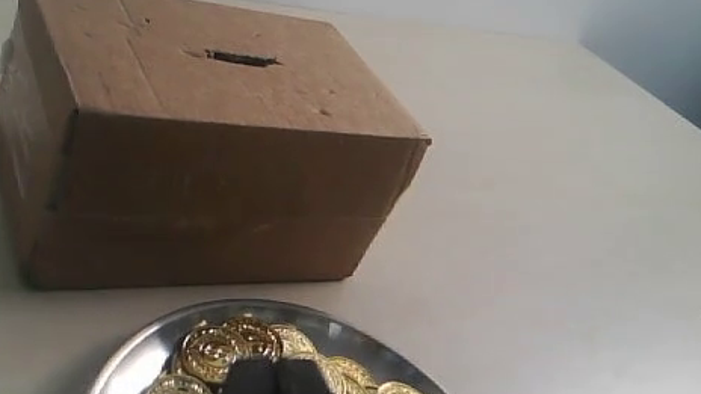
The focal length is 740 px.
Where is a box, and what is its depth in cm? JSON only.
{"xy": [203, 157], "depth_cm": 34.2}
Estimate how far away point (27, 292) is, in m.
0.36
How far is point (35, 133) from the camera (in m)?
0.35
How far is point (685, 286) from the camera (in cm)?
60.7
